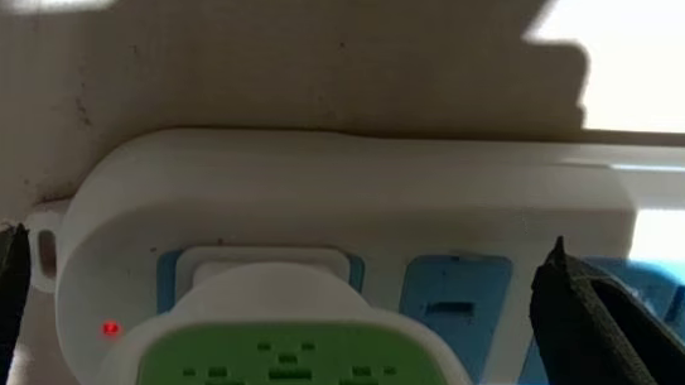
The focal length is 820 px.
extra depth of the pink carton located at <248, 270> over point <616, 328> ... no pink carton in this image
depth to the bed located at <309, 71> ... not in the image
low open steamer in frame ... N
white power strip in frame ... Y
